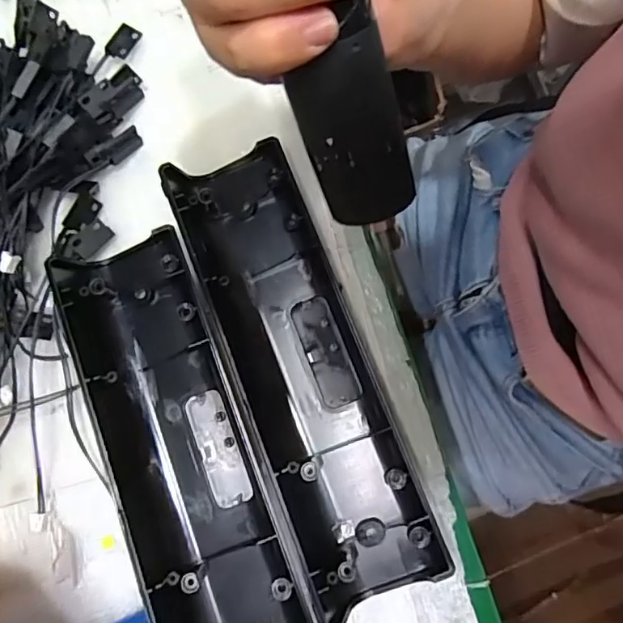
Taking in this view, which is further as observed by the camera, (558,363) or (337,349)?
(558,363)

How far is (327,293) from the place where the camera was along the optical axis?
30.9 cm

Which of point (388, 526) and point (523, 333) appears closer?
point (388, 526)

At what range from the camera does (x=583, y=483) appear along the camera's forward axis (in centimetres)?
47.6

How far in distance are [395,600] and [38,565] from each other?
0.190 metres

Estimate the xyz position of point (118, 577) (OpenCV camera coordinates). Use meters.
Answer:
(-0.102, 0.140, 0.290)

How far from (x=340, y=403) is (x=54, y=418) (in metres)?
0.161

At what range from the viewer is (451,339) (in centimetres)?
48.2

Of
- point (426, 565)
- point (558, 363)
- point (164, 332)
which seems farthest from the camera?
point (558, 363)

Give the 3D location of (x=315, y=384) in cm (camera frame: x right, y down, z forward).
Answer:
(0.2, 4.0, 29.8)

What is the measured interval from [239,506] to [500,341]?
25.1 centimetres

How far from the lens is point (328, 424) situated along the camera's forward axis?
0.295 m

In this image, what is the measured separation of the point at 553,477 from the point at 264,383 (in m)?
0.277

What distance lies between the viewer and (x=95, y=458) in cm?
29.6

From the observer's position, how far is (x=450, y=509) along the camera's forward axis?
29.6cm

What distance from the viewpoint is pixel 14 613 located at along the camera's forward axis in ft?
0.935

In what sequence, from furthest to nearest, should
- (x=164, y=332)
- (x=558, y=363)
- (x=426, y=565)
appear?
(x=558, y=363)
(x=164, y=332)
(x=426, y=565)

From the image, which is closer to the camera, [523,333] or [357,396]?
[357,396]

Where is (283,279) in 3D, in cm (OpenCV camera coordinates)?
(-1.6, -1.8, 30.7)

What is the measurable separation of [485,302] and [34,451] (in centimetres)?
33.1

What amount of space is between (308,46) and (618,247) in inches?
7.39

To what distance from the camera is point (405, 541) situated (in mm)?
278

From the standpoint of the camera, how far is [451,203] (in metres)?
0.490
